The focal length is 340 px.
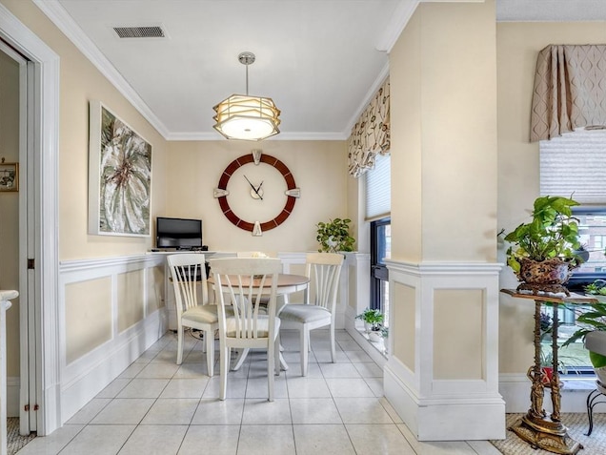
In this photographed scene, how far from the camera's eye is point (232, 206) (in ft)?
14.7

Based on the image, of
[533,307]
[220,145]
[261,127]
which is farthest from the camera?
[220,145]

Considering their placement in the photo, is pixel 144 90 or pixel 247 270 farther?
pixel 144 90

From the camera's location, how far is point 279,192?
448 cm

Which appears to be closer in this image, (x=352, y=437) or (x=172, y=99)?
(x=352, y=437)

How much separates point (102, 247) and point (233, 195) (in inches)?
78.8

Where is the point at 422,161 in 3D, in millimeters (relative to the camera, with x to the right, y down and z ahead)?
(698, -383, 1957)

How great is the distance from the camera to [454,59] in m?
1.97

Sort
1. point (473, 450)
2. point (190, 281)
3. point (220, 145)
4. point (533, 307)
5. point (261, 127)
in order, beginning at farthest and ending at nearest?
point (220, 145) → point (190, 281) → point (261, 127) → point (533, 307) → point (473, 450)

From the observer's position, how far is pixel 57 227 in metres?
2.08

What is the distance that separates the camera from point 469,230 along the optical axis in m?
1.96

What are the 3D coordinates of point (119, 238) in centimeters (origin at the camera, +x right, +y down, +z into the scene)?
(-165, 10, 301)

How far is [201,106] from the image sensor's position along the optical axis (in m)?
3.59

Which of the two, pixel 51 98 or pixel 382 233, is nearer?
pixel 51 98

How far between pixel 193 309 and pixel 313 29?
2.42 meters

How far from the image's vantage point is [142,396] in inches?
95.7

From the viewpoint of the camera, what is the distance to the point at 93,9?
6.86ft

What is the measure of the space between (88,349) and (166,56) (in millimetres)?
2273

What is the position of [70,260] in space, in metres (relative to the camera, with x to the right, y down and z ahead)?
(-1.53, 0.22, 2.21)

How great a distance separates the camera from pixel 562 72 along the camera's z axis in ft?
6.84

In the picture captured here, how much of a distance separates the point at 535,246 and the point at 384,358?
153cm

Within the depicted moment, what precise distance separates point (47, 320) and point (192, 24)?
6.82ft

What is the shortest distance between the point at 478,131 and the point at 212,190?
3365mm
